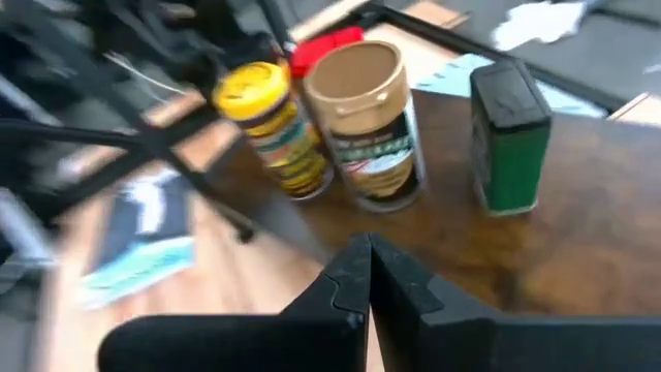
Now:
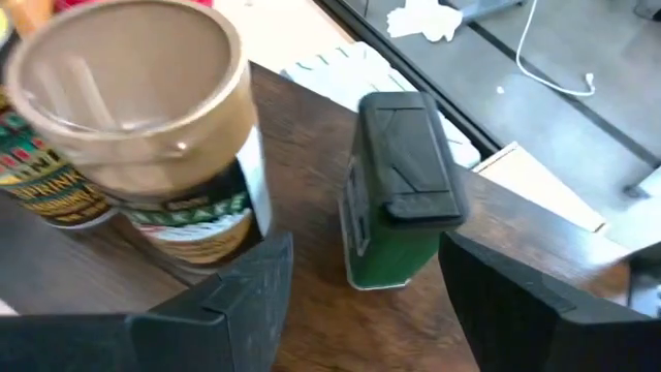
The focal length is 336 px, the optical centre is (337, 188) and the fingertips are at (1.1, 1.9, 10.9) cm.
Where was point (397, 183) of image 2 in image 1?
[501, 112]
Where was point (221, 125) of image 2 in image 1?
[397, 89]
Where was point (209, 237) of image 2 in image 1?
[392, 167]
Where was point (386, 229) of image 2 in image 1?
[498, 138]
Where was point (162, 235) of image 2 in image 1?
[368, 168]
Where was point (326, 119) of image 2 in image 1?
[450, 106]
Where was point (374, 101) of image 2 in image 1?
[478, 72]
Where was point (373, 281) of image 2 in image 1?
[502, 200]
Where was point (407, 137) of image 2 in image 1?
[505, 85]
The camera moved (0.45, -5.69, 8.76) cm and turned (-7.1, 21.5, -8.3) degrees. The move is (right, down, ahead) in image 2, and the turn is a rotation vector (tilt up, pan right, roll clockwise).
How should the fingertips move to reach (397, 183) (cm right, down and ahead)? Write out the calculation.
Match in image 1: (501, 112)
Lens distortion: small
With the camera's turn undone = (501, 112) rotated by (7.1, -21.5, 8.3) degrees = (378, 91)
Parallax in y = 91 − 183 = -92 px
Pixels from centre = 91 − 188 = -97 px
Depth = (focal length × move down − pixels from centre × move ahead) ÷ parallax = (336 × (-5.69) − (-97) × 8.76) ÷ (-92) = (-1911.84 − (-849.72)) ÷ (-92) = -1062.12 ÷ (-92) = 11.5 cm
Right of the camera = (x − centre x) × depth ÷ focal length = (397 − 337) × 11.5 ÷ 336 = 2.1 cm
Down from the camera = (y − centre y) × depth ÷ focal length = (183 − 188) × 11.5 ÷ 336 = -0.2 cm
Offset = (right, down, depth) − fingertips = (2.1, -0.2, 11.5) − (1.1, 1.9, 10.9) = (1.0, -2.1, 0.6) cm
Between the fingers? maybe
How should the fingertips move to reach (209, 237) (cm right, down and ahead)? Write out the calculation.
Match in image 1: (392, 167)
Lens distortion: small
With the camera's turn undone = (392, 167) rotated by (7.1, -21.5, 8.3) degrees = (270, 123)
Parallax in y = 123 − 237 = -114 px
Pixels from centre = 123 − 188 = -65 px
Depth = (focal length × move down − pixels from centre × move ahead) ÷ parallax = (336 × (-5.69) − (-65) × 8.76) ÷ (-114) = (-1911.84 − (-569.4)) ÷ (-114) = -1342.44 ÷ (-114) = 11.8 cm
Right of the camera = (x − centre x) × depth ÷ focal length = (209 − 337) × 11.8 ÷ 336 = -4.5 cm
Down from the camera = (y − centre y) × depth ÷ focal length = (237 − 188) × 11.8 ÷ 336 = 1.7 cm
Offset = (right, down, depth) − fingertips = (-4.5, 1.7, 11.8) − (1.1, 1.9, 10.9) = (-5.6, -0.2, 0.9) cm
Between the fingers? no
